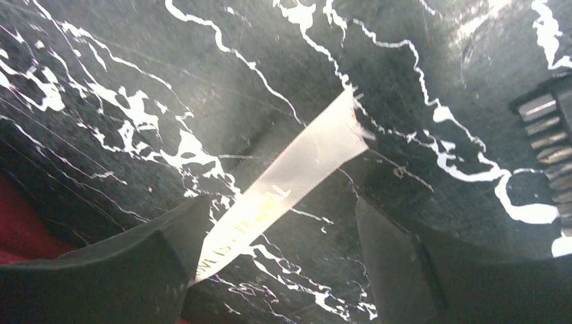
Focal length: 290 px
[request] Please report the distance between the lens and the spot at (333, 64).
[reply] Approximately 0.119 metres.
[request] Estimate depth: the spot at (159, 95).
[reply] Approximately 0.145 metres.
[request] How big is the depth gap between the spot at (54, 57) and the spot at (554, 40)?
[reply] Approximately 0.047 metres.
